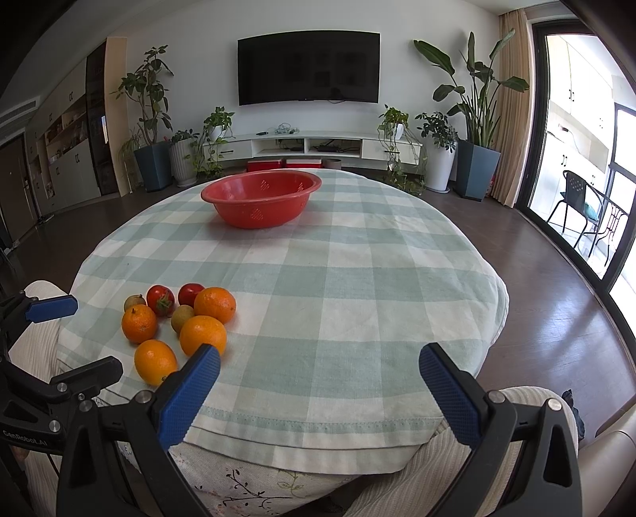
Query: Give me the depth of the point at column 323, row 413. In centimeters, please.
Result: Somewhere near 15.2 centimeters.
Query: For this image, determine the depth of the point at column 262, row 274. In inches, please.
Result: Looks like 10.5 inches.
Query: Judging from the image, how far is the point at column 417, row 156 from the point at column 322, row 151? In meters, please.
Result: They're about 0.851 meters apart.
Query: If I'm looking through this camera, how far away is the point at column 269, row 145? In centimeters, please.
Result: The depth is 211.8 centimeters.
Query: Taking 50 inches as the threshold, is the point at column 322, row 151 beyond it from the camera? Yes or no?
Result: yes
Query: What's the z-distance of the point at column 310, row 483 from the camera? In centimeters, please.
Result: That's 11.4 centimeters.
